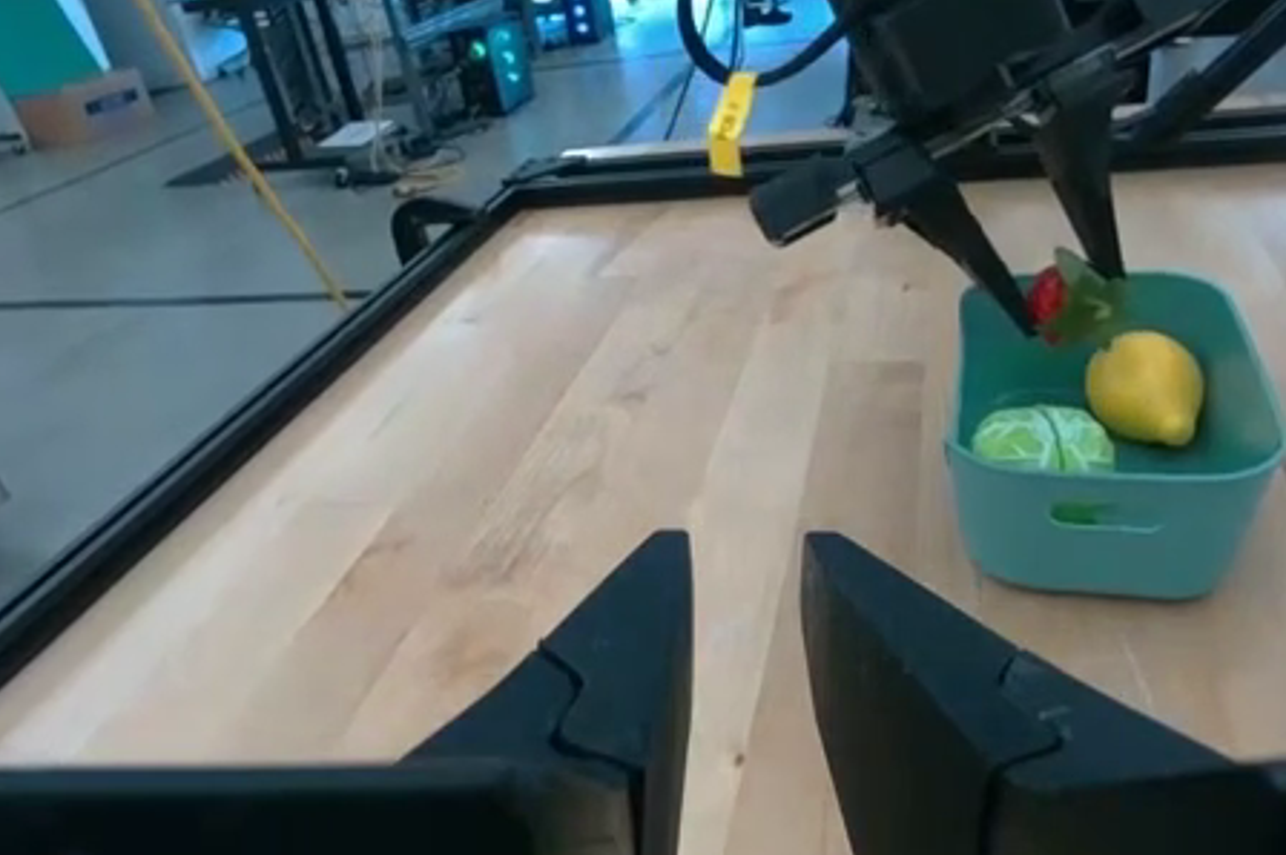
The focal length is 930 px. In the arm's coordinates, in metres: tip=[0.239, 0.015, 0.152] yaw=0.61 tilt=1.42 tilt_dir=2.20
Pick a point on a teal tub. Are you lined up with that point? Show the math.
Teal tub: pixel (1106, 515)
Going straight down, the gripper lands: below the image
Gap right in the image ≈ 0.115 m
Gap up in the image ≈ 0.161 m
Image right, in the arm's axes = (cos(yaw), sin(yaw)) = (cos(0.61), sin(0.61)) = (0.820, 0.573)
Image up, in the arm's axes = (-sin(yaw), cos(yaw)) = (-0.573, 0.820)
Move = gap right × image right + gap up × image up = 0.115 × (0.820, 0.573) + 0.161 × (-0.573, 0.820) = (0.002, 0.198) m
Goal = tip + move = (0.239, 0.015) + (0.002, 0.198) = (0.241, 0.213) m
Distance to move = √(0.002² + 0.198²) = 0.198 m
Lined up (within 0.02 m)? 0.198 ≥ 0.02, so no
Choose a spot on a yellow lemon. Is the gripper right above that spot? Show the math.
Yellow lemon: pixel (1146, 388)
Going straight down, the gripper lands: below the image
Gap right in the image ≈ 0.164 m
Gap up in the image ≈ 0.244 m
Image right, in the arm's axes = (cos(yaw), sin(yaw)) = (cos(0.61), sin(0.61)) = (0.820, 0.573)
Image up, in the arm's axes = (-sin(yaw), cos(yaw)) = (-0.573, 0.820)
Move = gap right × image right + gap up × image up = 0.164 × (0.820, 0.573) + 0.244 × (-0.573, 0.820) = (-0.005, 0.294) m
Goal = tip + move = (0.239, 0.015) + (-0.005, 0.294) = (0.234, 0.309) m
Distance to move = √((-0.005)² + 0.294²) = 0.294 m
Lined up (within 0.02 m)? 0.294 ≥ 0.02, so no
